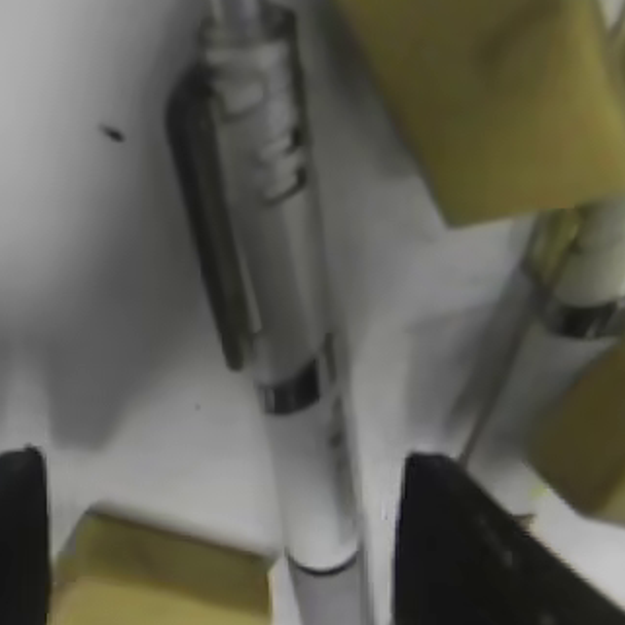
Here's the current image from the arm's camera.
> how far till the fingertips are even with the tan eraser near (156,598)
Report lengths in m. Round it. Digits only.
0.02
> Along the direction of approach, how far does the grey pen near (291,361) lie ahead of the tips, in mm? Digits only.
12
